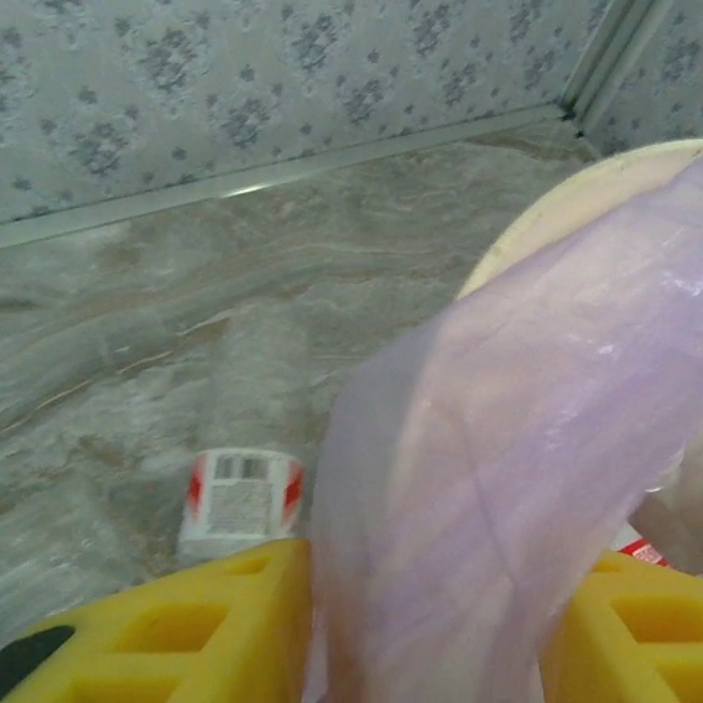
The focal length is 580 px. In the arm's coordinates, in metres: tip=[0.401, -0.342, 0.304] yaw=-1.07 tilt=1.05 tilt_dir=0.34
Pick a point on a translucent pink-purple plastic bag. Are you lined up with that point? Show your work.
Translucent pink-purple plastic bag: at (498, 440)
Spot straight below the gripper: (418, 568)
Error right in the image ≈ 0.002 m
Error up in the image ≈ 0.009 m
Image right, in the arm's axes = (cos(yaw), sin(yaw)) = (cos(-1.07), sin(-1.07)) = (0.480, -0.877)
Image up, in the arm's axes = (-sin(yaw), cos(yaw)) = (0.877, 0.480)
Move = error right × image right + error up × image up = 0.002 × (0.480, -0.877) + 0.009 × (0.877, 0.480) = (0.009, 0.003) m
New position = tip + move = (0.401, -0.342) + (0.009, 0.003) = (0.410, -0.339) m
Length of the move = √(0.009² + 0.003²) = 0.009 m
Lined up (within 0.02 m)? 0.009 < 0.02, so yes
